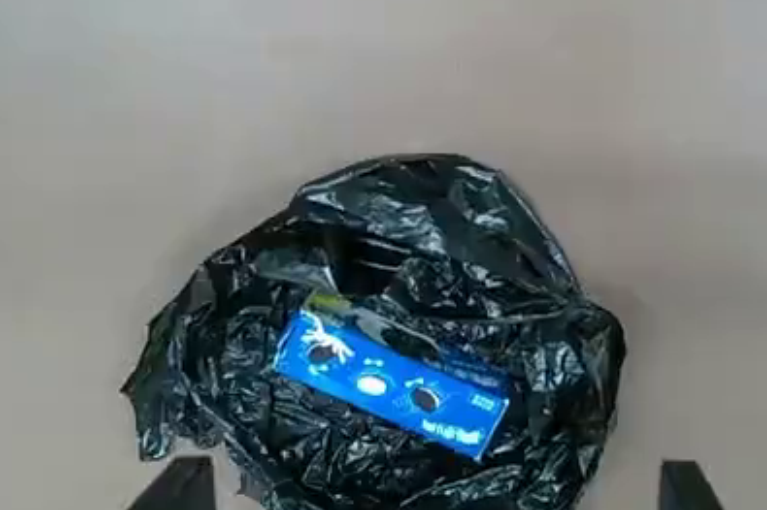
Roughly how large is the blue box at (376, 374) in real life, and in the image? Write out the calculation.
True size: about 17.6 cm
Edges: (284, 334), (495, 427)
Apparent size = sqrt((495 - 284)^2 + (427 - 334)^2) = 231 px
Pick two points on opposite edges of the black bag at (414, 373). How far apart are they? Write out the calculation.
True size: about 34.0 cm
Edges: (219, 250), (585, 482)
Apparent size = sqrt((585 - 219)^2 + (482 - 250)^2) = 433 px
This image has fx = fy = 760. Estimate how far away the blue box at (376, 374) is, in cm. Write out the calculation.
Depth = focal length * true size / apparent size = 760 * 17.6 / 231 = 57.9 cm
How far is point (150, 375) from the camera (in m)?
0.603
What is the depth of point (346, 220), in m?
0.522
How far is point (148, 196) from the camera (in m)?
0.597
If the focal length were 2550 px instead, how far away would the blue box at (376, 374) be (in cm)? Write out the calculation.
Depth = focal length * true size / apparent size = 2550 * 17.6 / 231 = 194.3 cm
